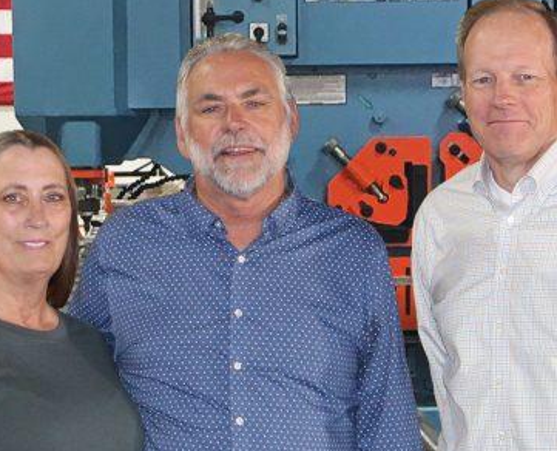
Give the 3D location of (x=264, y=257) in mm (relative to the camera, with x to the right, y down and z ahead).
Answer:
(-22, 51, 1544)

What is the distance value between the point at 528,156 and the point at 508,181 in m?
0.06

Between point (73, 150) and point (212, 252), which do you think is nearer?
point (212, 252)

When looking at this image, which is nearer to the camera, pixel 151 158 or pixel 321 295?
pixel 321 295

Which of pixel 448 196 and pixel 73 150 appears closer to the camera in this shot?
pixel 448 196

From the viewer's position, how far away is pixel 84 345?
61.2 inches

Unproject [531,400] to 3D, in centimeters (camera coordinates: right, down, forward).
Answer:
(39, 27, 147)

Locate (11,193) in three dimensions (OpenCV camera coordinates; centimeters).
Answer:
(-42, -5, 152)

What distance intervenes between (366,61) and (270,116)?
1.36 m

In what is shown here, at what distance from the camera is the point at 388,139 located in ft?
9.61

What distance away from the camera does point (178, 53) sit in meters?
2.88

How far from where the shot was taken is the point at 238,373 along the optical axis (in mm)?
1485

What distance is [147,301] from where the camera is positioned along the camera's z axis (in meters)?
1.55

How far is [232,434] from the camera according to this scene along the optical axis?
1.48 metres

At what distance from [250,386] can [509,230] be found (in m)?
0.48

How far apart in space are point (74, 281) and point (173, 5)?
4.50ft

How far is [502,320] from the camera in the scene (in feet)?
4.93

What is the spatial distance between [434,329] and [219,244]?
1.41ft

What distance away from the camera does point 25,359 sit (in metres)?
1.45

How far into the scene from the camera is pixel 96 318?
167 cm

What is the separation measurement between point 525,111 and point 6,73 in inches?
234
